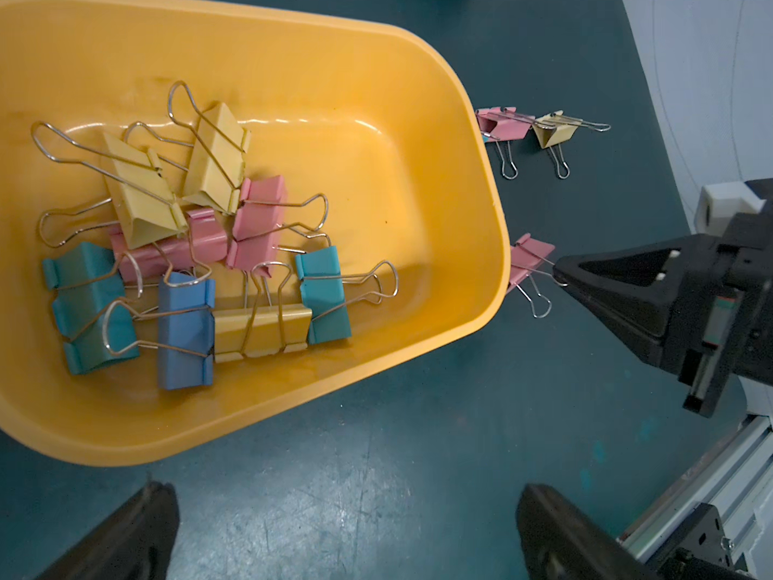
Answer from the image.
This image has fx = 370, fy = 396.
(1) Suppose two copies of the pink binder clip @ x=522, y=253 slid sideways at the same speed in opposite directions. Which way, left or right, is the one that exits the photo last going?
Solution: left
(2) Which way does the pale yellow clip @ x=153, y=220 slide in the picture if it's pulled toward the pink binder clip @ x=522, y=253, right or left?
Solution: right
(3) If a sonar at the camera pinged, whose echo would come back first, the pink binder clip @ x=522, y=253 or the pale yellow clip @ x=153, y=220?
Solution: the pale yellow clip
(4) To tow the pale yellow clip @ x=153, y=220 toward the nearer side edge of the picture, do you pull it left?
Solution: yes
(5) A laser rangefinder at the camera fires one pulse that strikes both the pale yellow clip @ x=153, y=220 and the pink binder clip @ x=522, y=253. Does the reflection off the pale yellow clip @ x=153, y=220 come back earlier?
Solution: yes
